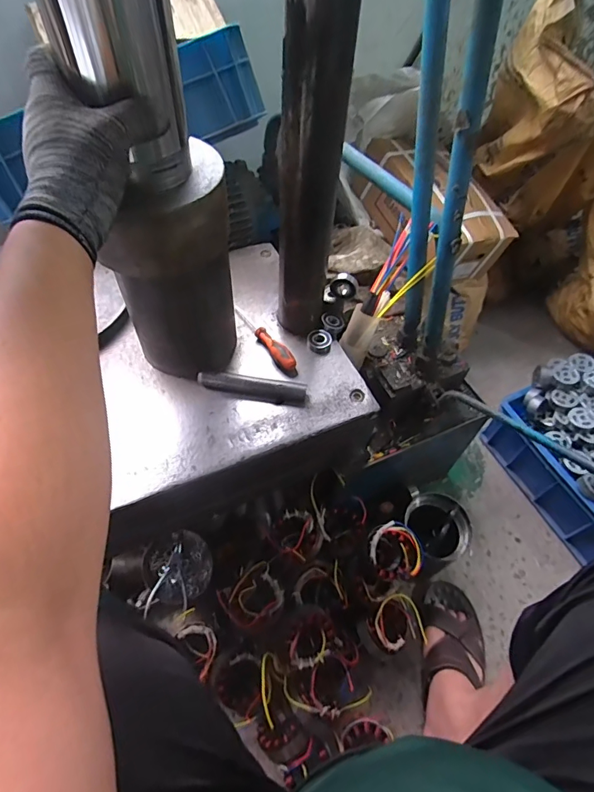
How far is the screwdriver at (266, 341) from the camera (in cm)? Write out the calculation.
Edges: (235, 305), (292, 377)
Actual size across the view ≈ 13.1 cm
Size in the image = sqrt((292 - 235)^2 + (377 - 305)^2) = 92 px
Focal length ≈ 440 px
Depth = focal length * actual size / size in the image = 440 * 13.1 / 92 = 62.7 cm
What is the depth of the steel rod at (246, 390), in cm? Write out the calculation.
Edges: (197, 381), (307, 395)
Actual size across the view ≈ 14.5 cm
Size in the image = sqrt((307 - 197)^2 + (395 - 381)^2) = 111 px
Depth = focal length * actual size / size in the image = 440 * 14.5 / 111 = 57.5 cm
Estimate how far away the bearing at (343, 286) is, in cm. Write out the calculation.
Edges: (328, 286), (358, 286)
Actual size across the view ≈ 4.3 cm
Size in the image = 358 - 328 = 30 px
Depth = focal length * actual size / size in the image = 440 * 4.3 / 30 = 63.1 cm
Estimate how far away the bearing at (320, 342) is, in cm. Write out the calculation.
Edges: (320, 329), (320, 355)
Actual size across the view ≈ 3.7 cm
Size in the image = 355 - 329 = 26 px
Depth = focal length * actual size / size in the image = 440 * 3.7 / 26 = 62.6 cm
